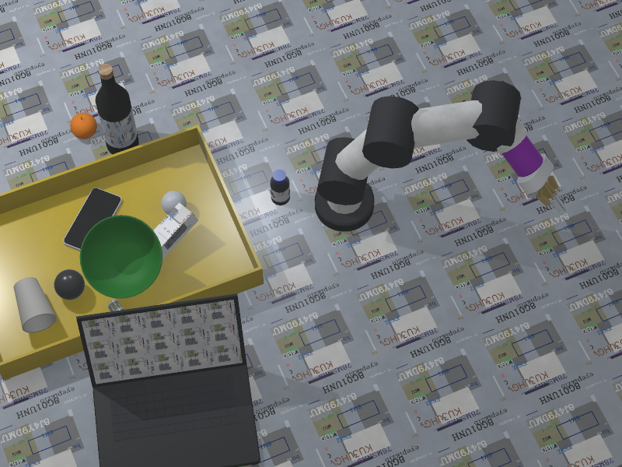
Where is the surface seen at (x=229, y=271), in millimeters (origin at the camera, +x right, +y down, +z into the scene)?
(-181, 84, 3278)

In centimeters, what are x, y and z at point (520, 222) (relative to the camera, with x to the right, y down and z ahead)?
(47.3, -2.5, 333.1)

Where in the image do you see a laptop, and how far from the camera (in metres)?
[171,385], 3.140 metres

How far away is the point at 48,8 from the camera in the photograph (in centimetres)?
362.8

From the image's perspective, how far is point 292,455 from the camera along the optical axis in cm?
307.6

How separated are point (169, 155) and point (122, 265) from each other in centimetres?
32.9

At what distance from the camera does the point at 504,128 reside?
3034 millimetres

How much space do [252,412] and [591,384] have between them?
724 millimetres

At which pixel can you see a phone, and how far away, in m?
(91, 215), 3.340 m

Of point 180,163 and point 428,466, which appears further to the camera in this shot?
point 180,163

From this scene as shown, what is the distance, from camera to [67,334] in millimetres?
3210

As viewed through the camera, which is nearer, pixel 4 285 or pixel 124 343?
pixel 124 343

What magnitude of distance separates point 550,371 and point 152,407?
2.795 ft

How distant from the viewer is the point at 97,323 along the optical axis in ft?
9.921

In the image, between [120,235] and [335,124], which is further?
[335,124]

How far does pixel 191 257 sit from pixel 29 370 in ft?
1.419

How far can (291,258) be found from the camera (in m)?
3.295

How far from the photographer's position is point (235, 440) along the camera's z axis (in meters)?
3.081

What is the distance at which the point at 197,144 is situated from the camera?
3.432 meters
